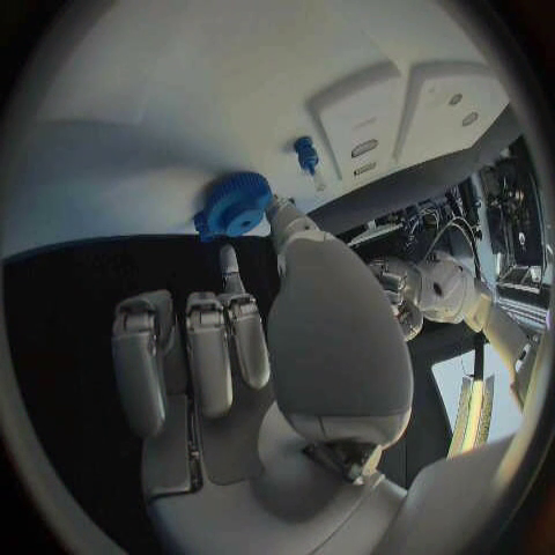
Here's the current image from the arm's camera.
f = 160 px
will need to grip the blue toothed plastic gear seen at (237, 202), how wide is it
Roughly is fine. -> 41 millimetres
